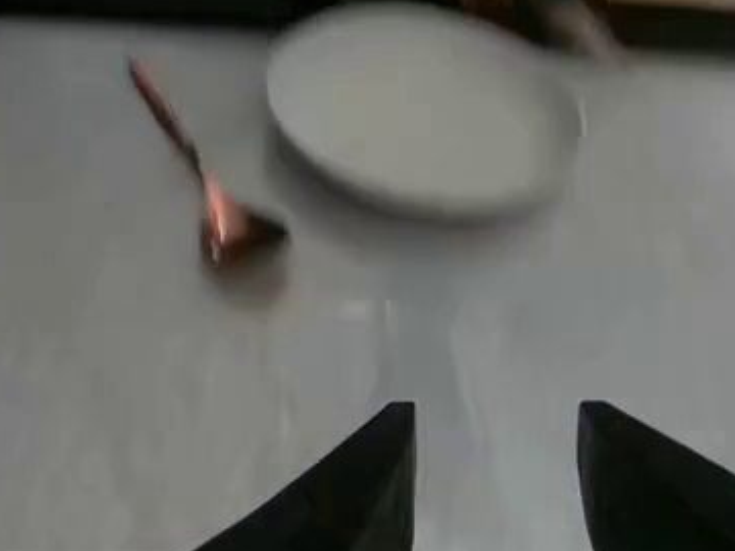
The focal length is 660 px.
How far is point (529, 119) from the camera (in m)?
0.431
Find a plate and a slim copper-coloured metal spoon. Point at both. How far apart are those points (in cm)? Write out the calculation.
Plate: pixel (419, 103), depth ≈ 43.0 cm
Slim copper-coloured metal spoon: pixel (237, 233), depth ≈ 31.9 cm
Difference in the image plane ≈ 13.0 cm
Depth difference = 43.0 - 31.9 = 11.1 cm
Distance = √(difference in the image plane² + depth difference²) = √(13.0² + 11.1²) = 17.1 cm
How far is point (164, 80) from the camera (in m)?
0.409
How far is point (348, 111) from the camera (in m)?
0.410
